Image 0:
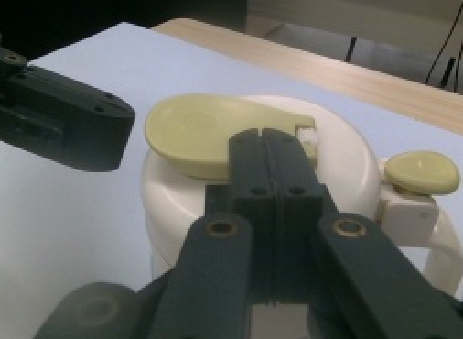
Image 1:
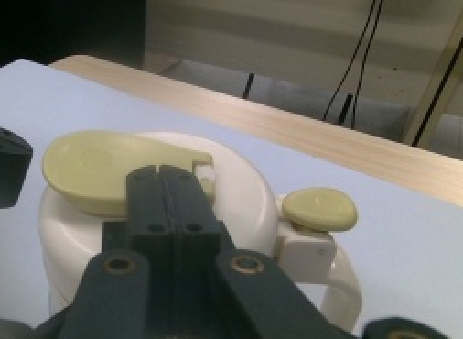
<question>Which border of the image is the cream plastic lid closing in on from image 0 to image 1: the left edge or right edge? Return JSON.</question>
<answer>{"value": "left edge"}</answer>
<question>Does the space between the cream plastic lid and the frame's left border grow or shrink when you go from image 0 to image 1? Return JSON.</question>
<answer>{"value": "shrink"}</answer>
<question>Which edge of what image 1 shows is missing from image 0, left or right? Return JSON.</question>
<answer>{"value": "right"}</answer>
